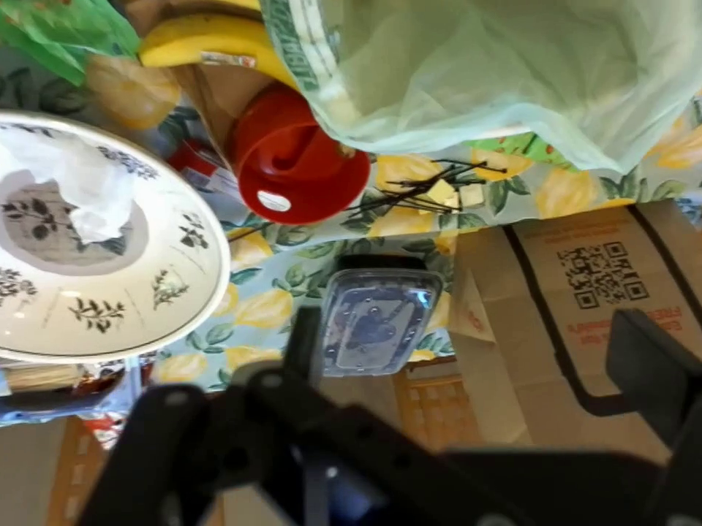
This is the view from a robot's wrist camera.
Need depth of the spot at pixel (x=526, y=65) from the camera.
11.0 in.
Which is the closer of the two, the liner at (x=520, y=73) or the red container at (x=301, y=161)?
The liner.
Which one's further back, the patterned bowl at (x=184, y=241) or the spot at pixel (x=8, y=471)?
The spot at pixel (x=8, y=471).
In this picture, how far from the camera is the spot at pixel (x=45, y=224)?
22.1 in.
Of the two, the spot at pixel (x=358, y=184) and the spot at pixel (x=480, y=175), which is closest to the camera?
The spot at pixel (x=358, y=184).
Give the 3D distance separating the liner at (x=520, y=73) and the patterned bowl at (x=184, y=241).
16.3 in.
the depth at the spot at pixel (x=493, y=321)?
23.4 in.
